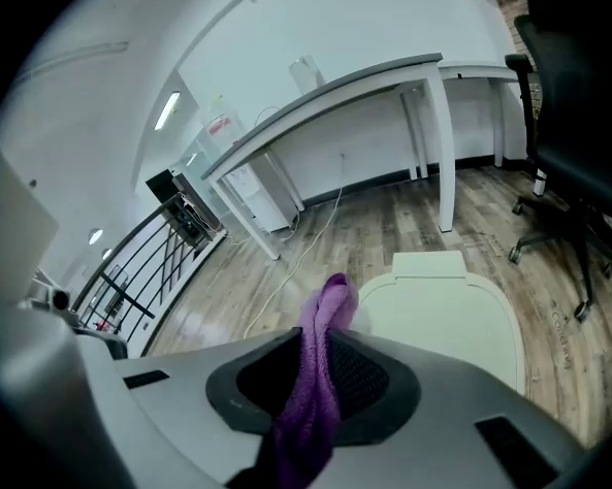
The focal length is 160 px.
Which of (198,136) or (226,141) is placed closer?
(226,141)

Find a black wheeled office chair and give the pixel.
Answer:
(580,142)

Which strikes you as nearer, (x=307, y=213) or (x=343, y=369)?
(x=343, y=369)

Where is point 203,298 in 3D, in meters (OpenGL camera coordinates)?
(-0.980, -0.504, -1.307)

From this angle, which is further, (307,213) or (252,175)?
(307,213)

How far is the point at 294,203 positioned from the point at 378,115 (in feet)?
3.587

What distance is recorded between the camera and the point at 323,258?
927mm

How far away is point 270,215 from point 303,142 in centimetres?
70.8

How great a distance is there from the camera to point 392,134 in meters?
0.972

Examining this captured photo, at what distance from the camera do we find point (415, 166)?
1.037 metres

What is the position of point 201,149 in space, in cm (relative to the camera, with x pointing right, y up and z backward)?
(-271.1, 249.1, -335.4)

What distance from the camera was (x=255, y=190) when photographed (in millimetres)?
1309

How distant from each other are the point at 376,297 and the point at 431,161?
1.435 metres

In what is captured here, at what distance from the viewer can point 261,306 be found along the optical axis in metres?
0.867

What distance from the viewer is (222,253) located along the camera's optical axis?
77.05 inches

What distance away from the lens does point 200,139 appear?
10.405ft

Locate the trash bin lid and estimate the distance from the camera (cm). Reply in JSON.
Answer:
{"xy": [450, 323], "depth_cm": 11.3}

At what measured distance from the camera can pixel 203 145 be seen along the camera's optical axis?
3.272 meters

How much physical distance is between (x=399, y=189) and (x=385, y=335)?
1279 millimetres
